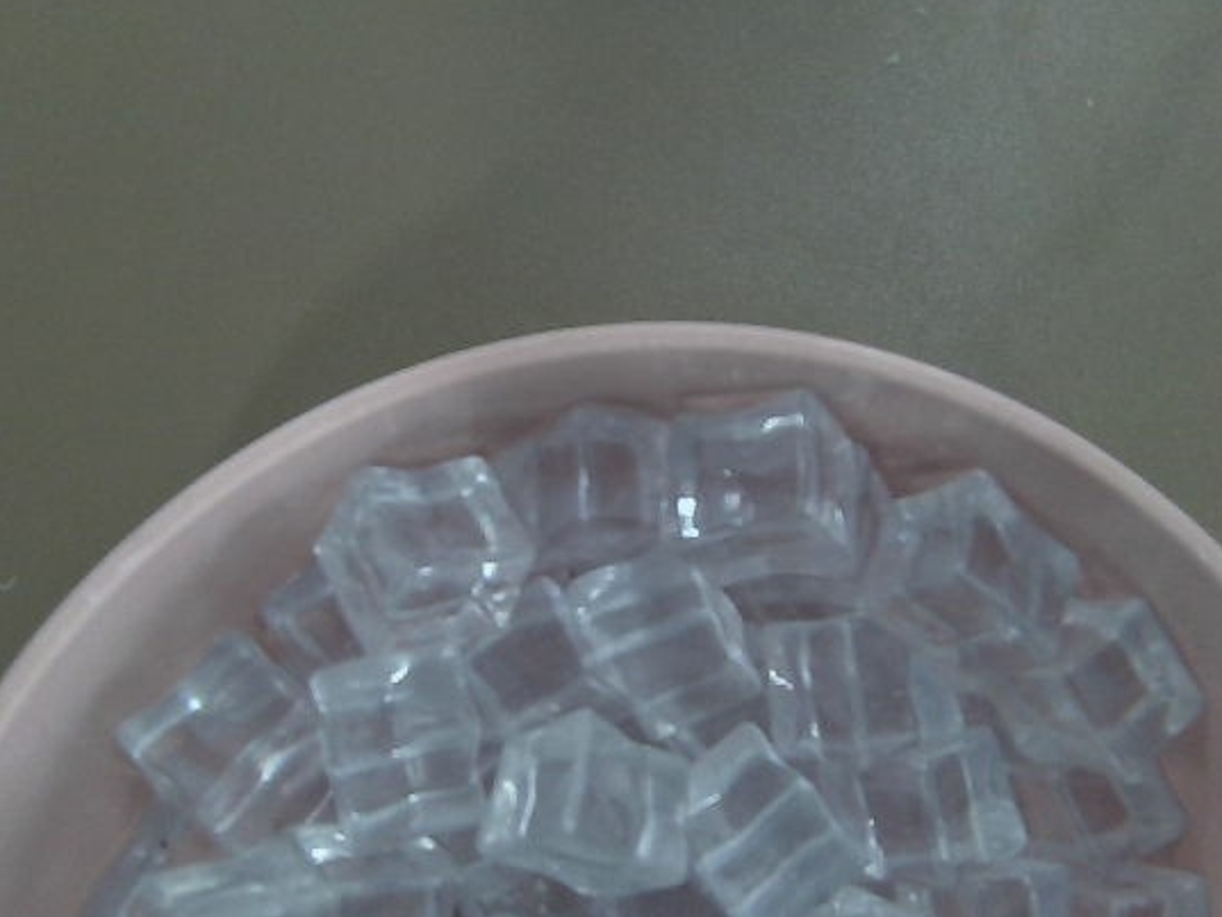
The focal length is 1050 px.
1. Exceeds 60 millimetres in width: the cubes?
No
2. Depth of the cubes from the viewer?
Maybe 163 millimetres.
